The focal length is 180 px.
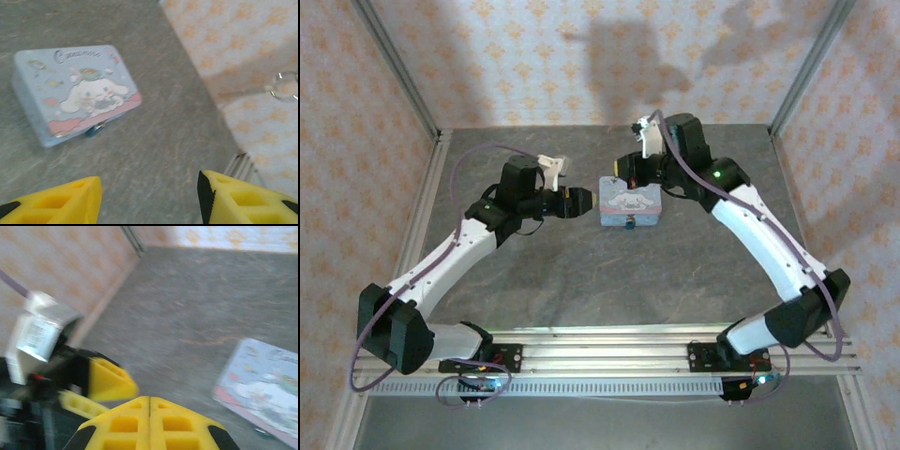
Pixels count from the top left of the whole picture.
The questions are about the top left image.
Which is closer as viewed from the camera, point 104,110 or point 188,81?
point 104,110

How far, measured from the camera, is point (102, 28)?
46.2 cm

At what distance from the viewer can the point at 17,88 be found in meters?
0.268

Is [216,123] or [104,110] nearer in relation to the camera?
[104,110]

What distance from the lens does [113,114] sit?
0.296m

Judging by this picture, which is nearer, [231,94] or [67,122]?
[67,122]

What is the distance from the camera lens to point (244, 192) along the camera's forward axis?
6.8 centimetres

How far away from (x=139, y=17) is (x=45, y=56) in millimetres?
419

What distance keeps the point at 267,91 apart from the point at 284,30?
183 mm

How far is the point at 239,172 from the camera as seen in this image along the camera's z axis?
627mm

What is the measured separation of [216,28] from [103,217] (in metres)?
0.673

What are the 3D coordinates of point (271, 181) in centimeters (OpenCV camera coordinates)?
(47.0, 25.9, 68.4)

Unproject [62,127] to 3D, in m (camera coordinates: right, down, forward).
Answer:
(-0.110, 0.019, 0.238)

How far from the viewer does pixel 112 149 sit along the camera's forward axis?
1.165 ft

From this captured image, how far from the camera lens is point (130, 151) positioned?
380 mm

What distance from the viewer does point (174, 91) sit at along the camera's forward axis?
55.8 centimetres

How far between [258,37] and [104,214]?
25.75 inches
